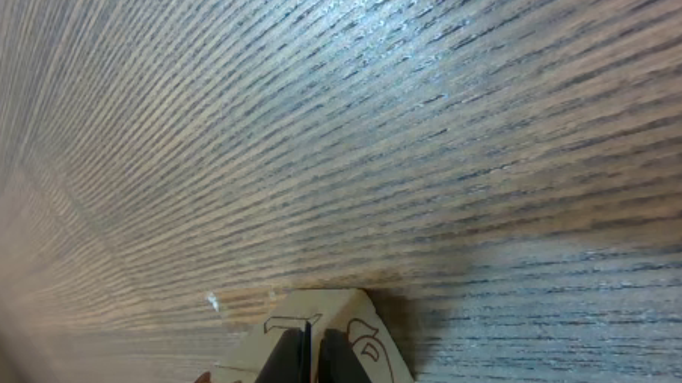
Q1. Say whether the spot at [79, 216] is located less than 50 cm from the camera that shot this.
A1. Yes

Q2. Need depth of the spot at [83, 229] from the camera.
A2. I'd estimate 22.3 cm.

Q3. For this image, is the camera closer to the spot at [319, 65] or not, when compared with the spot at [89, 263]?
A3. Yes

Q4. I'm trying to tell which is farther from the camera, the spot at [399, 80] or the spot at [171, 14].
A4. The spot at [171, 14] is further away.

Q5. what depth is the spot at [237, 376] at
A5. Close to 10.3 cm.

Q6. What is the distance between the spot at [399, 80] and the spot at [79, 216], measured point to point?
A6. Around 18.8 cm.

